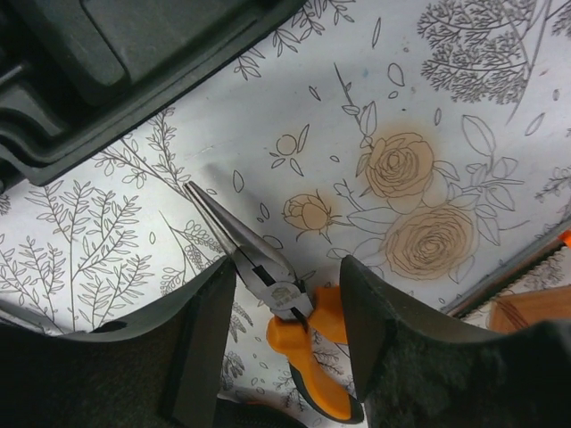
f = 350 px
Q: Give the lateral move that would center the gripper on the tool case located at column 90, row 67.
A: left by 6 cm
Q: The tool case — how far ahead of the fingertips along the approach axis?
A: 2 cm
Q: At what distance from the camera does the pliers appear?
A: 14 cm
